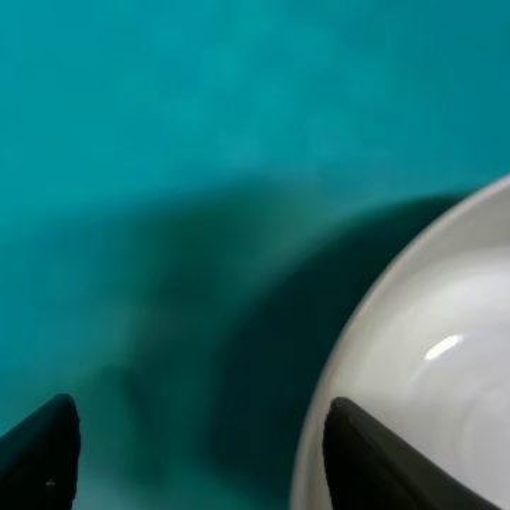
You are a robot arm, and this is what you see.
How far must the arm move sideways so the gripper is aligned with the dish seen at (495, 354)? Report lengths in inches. 2.7 in right to line up with the dish seen at (495, 354).
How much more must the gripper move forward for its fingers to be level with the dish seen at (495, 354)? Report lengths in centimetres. About 1.4 cm.
